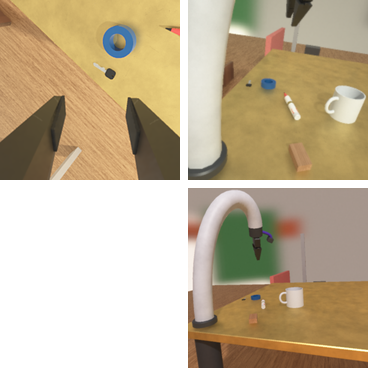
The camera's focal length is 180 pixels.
Would you say the point at (6, 104) or the point at (119, 76) is farther from the camera? Answer in JSON. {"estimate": "point at (6, 104)"}
Would you say the point at (29, 54) or the key at pixel (107, 72) is farther from the camera? Answer in JSON. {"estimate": "point at (29, 54)"}
Would you say the point at (67, 29) or the point at (98, 153) is farther from the camera? Answer in JSON. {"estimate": "point at (98, 153)"}
Would you say the point at (84, 148) or the point at (105, 54) is farther from the camera? Answer in JSON. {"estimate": "point at (84, 148)"}
